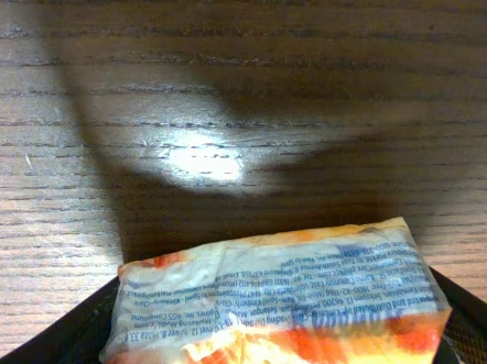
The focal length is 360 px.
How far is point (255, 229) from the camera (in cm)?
9.1
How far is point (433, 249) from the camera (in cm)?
10.0
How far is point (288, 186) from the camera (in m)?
0.084
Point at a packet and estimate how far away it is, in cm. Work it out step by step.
Pixel: (278, 291)
Edges: (118, 290), (441, 290)
Size in pixels = 441 - 118 = 323 px
Physical size ≈ 6.7 cm
Distance from the camera = focal length × physical size / size in pixels = 360 × 6.7 / 323 = 7.5 cm
